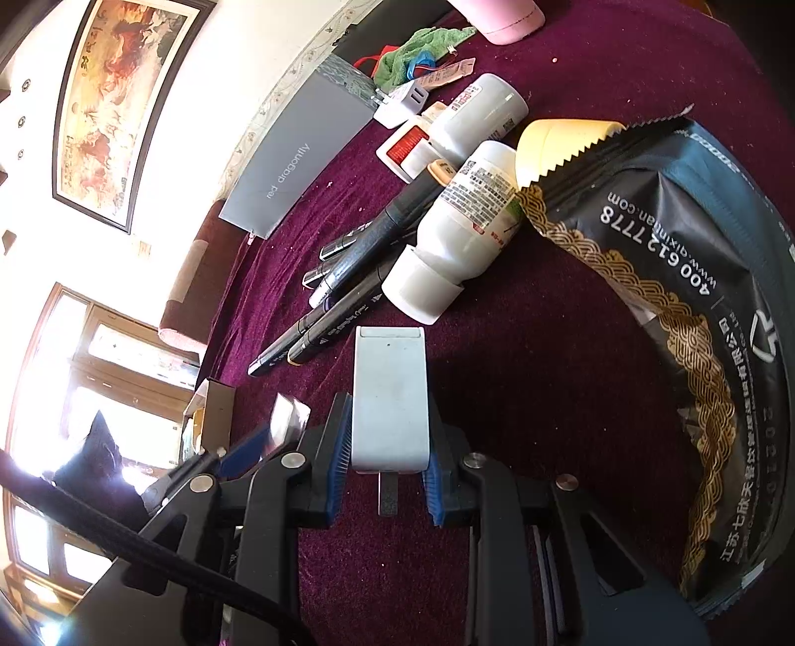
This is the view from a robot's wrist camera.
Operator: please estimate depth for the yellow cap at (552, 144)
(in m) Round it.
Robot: 0.07m
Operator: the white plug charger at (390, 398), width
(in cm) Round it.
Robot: 2cm
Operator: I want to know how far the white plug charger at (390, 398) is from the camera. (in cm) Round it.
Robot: 9cm
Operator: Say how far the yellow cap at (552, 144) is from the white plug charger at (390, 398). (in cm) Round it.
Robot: 9cm
